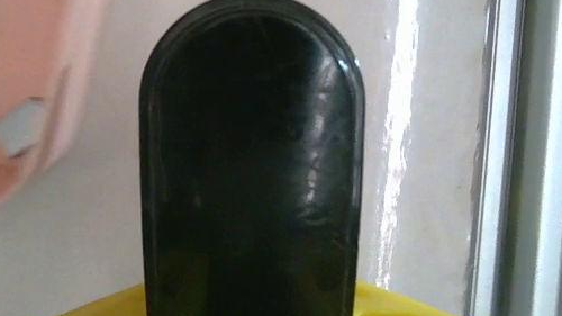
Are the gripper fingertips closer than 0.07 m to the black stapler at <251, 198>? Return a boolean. True
